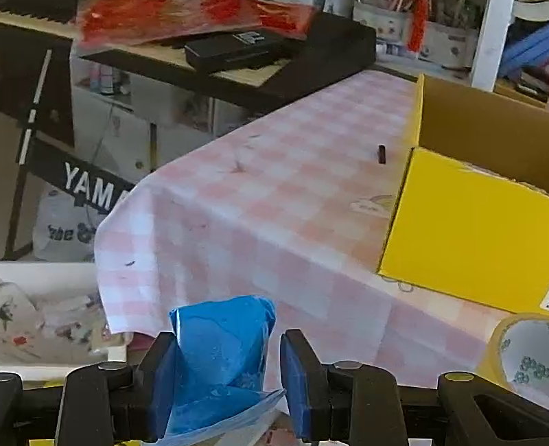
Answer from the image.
At which pixel can you see the upright blue packet, and how far away, in cm? It may not be in the frame, in which case answer "can't see it".
Answer: 223,360, 13.8 cm
How far apart are the point at 406,348 and the point at 15,399 in real space, point to point in cm? Leave out the unit.
Answer: 36.5
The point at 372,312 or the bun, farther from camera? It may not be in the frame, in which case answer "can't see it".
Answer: can't see it
